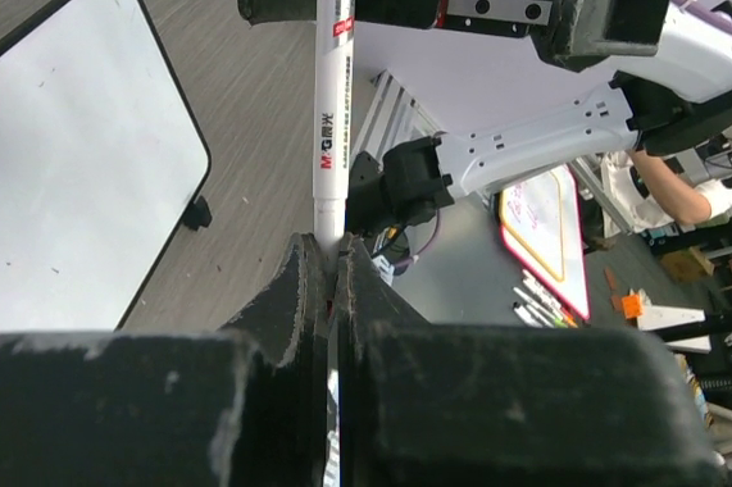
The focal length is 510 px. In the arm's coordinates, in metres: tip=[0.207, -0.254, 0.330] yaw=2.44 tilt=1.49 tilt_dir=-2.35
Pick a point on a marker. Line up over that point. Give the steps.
Marker: at (333, 64)
Going straight down, the gripper lands at: (40, 398)
Offset right in the image ≈ -0.025 m (as if seen from straight overhead; perspective puts the point's pixel right of the landing spot)
Offset up in the image ≈ 0.033 m
Image right, in the arm's axes = (cos(yaw), sin(yaw)) = (cos(2.44), sin(2.44)) = (-0.764, 0.645)
Image up, in the arm's axes = (-sin(yaw), cos(yaw)) = (-0.645, -0.764)
Move = offset right * image right + offset up * image up = -0.025 * (-0.764, 0.645) + 0.033 * (-0.645, -0.764) = (-0.002, -0.041) m
Goal = tip + move = (0.207, -0.254) + (-0.002, -0.041) = (0.205, -0.295) m
Distance to move = sqrt((-0.002)^2 + (-0.041)^2) = 0.041 m
Lined up before the move (within 0.02 m)? 0.041 >= 0.02, so no
